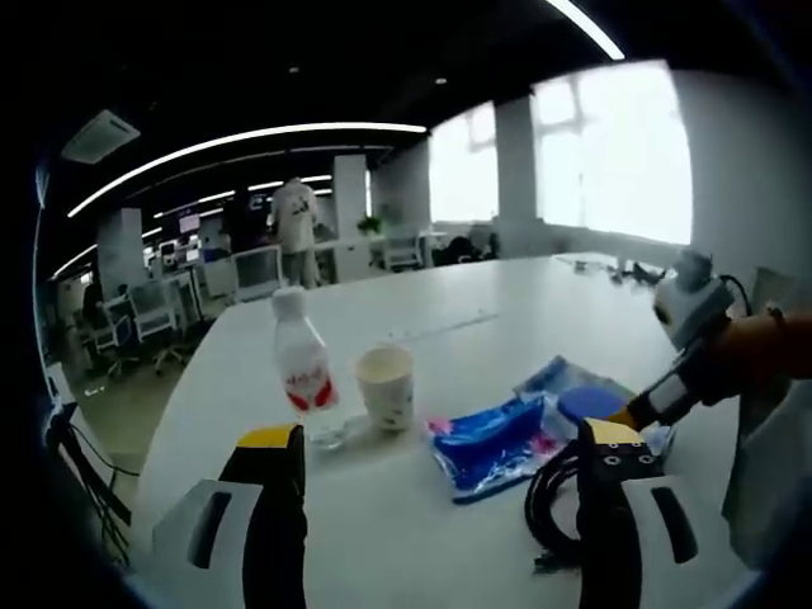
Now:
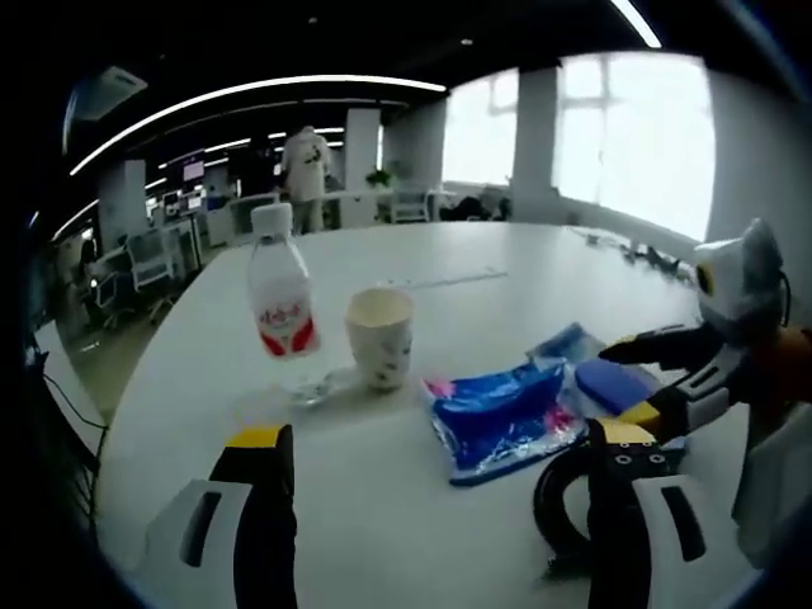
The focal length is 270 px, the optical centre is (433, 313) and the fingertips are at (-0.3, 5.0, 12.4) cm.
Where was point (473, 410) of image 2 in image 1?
[469, 442]
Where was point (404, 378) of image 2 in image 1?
[409, 422]
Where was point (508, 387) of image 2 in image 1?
[498, 420]
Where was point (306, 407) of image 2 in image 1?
[328, 451]
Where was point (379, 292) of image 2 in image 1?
[382, 351]
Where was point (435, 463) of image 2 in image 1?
[437, 489]
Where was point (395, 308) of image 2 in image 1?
[397, 365]
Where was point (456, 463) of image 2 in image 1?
[456, 486]
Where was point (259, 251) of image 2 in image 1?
[281, 326]
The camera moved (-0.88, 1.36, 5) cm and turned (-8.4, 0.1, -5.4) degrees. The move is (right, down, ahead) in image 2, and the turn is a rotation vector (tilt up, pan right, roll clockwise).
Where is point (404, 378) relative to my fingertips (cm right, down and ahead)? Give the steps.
Same point in image 1: (409, 422)
Lens distortion: small
Without the rotation = (409, 422) rotated by (8.4, -0.1, 5.4) degrees = (402, 376)
Shift in x = 402 - 404 = -2 px, too small to triangulate
Depth: about 26.2 cm
Right of the camera: about -2.9 cm
Down from the camera: about 6.5 cm
From the fingertips = (right, down, depth) - fingertips = (-2.9, 6.5, 26.2) - (-0.3, 5.0, 12.4) = (-2.6, 1.5, 13.8) cm
Would closing now pinch that exact spot? no
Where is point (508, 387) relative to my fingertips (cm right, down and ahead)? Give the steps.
Same point in image 1: (498, 420)
Lens distortion: small
Without the rotation = (498, 420) rotated by (8.4, -0.1, 5.4) degrees = (486, 382)
Shift in x = 486 - 508 = -22 px
Pixels from centre = 486 - 433 = 53 px
Depth = (focal length * move right - pixels from centre * move ahead) / shift = (270 * (-0.88) - 53 * 5) / (-22) = (-237.6 - 265) / (-22) = -502.6 / (-22) = 22.8 cm
Right of the camera: about 6.7 cm
Down from the camera: about 6.7 cm
From the fingertips = (right, down, depth) - fingertips = (6.7, 6.7, 22.8) - (-0.3, 5.0, 12.4) = (7.0, 1.7, 10.4) cm
Would closing now pinch that exact spot? no
